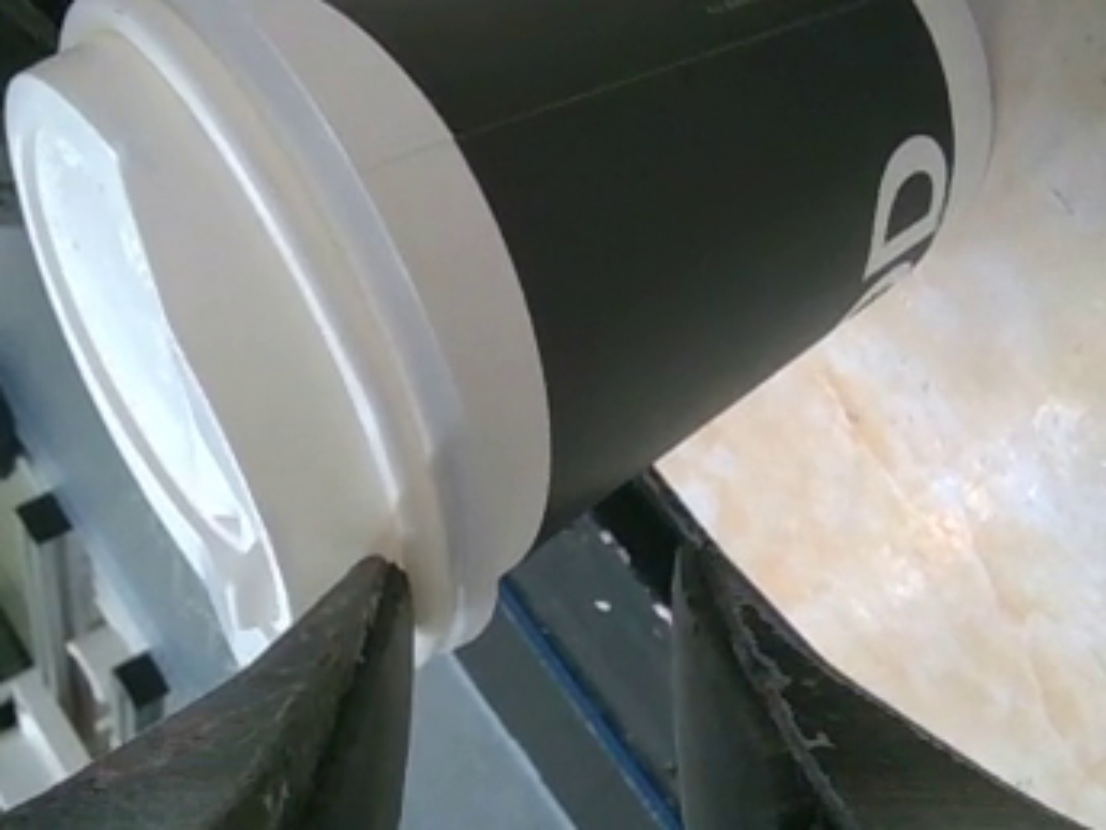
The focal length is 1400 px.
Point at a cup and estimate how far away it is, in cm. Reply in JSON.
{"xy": [461, 197], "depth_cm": 14.2}
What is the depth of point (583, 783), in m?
0.41
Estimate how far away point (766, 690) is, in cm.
10.1
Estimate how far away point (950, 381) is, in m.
0.23
